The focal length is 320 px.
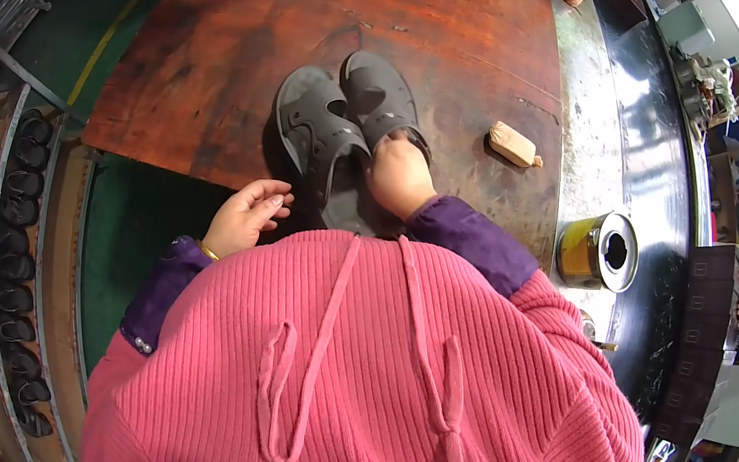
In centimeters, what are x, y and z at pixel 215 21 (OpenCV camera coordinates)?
(-28.9, -38.3, 43.6)

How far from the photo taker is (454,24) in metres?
0.526

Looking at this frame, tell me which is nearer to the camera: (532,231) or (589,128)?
(532,231)

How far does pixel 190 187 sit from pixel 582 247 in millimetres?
1099

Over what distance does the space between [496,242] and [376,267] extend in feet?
0.534

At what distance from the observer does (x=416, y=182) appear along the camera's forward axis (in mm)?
373

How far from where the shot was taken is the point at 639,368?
0.604m

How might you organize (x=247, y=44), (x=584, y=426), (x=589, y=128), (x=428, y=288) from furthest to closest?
1. (x=589, y=128)
2. (x=247, y=44)
3. (x=428, y=288)
4. (x=584, y=426)

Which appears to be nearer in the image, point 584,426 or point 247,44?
point 584,426

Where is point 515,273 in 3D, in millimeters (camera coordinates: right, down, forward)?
(157, 47, 313)

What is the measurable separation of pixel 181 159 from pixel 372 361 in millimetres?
403

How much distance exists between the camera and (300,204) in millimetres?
413

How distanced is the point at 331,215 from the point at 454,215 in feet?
0.516

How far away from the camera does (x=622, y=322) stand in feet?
1.958

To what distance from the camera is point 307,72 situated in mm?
395

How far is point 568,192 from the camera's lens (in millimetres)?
536

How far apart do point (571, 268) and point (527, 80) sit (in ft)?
1.276

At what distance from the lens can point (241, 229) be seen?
12.96 inches

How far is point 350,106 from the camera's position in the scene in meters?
0.407

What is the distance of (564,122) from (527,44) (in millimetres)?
198

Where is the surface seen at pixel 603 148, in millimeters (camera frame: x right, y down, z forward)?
(554, -193, 576)

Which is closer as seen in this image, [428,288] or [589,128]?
[428,288]

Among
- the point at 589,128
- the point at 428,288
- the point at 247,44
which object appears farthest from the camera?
the point at 589,128
